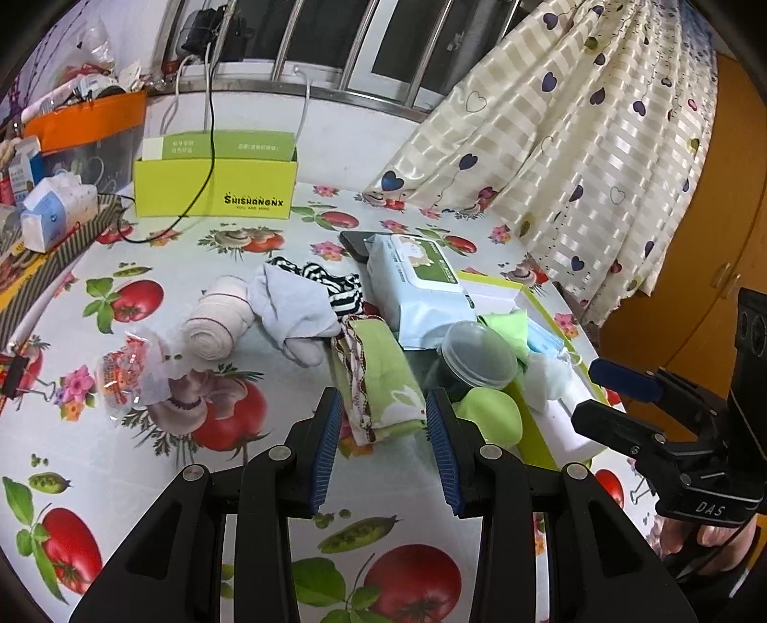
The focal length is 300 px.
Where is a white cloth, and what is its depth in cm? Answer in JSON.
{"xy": [294, 310], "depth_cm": 21.5}
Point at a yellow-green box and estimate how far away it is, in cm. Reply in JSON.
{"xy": [257, 165], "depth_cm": 35.5}
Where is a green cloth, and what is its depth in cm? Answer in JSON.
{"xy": [512, 325], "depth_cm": 31.9}
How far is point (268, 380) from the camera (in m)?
0.223
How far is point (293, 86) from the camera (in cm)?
42.1
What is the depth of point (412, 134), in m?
0.521
